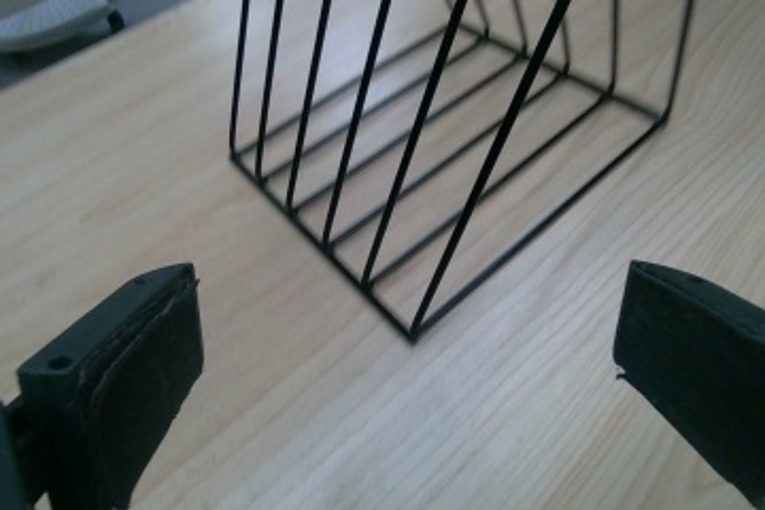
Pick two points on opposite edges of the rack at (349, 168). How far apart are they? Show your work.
Real span ≈ 20.0 cm
Opposite edges: (241, 171), (610, 171)
Span in the image = 610 - 241 = 369 px
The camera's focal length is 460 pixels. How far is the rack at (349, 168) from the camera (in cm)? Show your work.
Depth = focal length · real span / span in the image = 460 · 20.0 / 369 = 24.9 cm
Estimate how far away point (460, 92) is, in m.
0.288
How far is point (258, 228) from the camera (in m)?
0.245
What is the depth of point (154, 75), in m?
0.342
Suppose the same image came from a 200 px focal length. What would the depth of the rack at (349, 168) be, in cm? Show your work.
Depth = focal length · real span / span in the image = 200 · 20.0 / 369 = 10.8 cm
